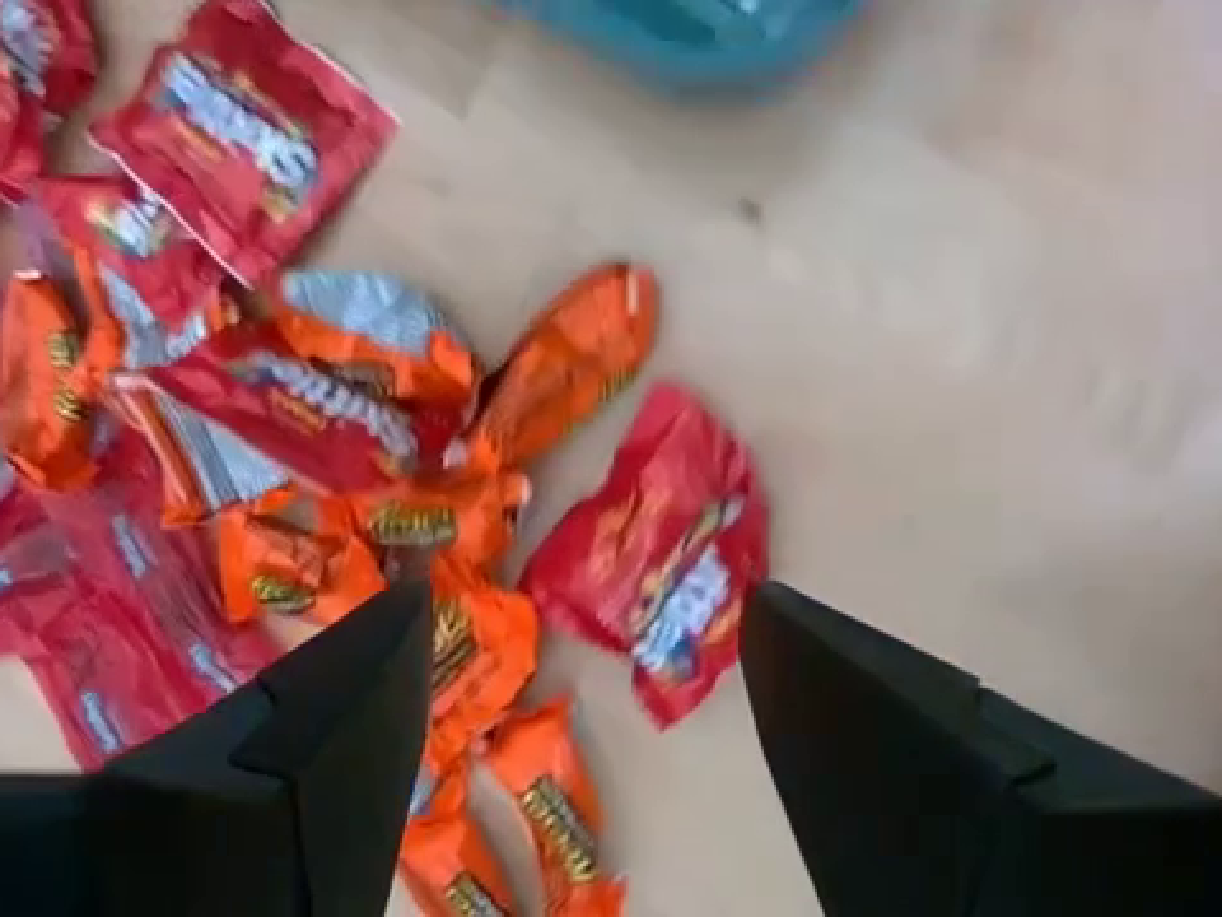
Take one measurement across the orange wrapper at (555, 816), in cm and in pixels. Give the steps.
Actual size ≈ 2.4 cm
Opposite edges: (527, 826), (599, 803)
Apparent size = √((599 - 527)² + (826 - 803)²) = 76 px
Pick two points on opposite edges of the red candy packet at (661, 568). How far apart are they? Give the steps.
Actual size ≈ 6.9 cm
Opposite edges: (605, 646), (746, 452)
Apparent size = √((746 - 605)² + (646 - 452)²) = 240 px
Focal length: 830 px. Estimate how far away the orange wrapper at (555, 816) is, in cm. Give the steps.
Distance from the camera = focal length × actual size / apparent size = 830 × 2.4 / 76 = 26.2 cm
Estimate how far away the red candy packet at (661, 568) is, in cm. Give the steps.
Distance from the camera = focal length × actual size / apparent size = 830 × 6.9 / 240 = 23.9 cm
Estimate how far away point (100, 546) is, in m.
0.304
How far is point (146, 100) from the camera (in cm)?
26.2
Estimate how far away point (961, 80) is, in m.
0.209
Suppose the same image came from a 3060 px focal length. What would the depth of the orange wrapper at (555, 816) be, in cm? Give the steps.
Distance from the camera = focal length × actual size / apparent size = 3060 × 2.4 / 76 = 96.6 cm
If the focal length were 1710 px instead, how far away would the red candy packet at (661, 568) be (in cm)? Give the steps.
Distance from the camera = focal length × actual size / apparent size = 1710 × 6.9 / 240 = 49.2 cm
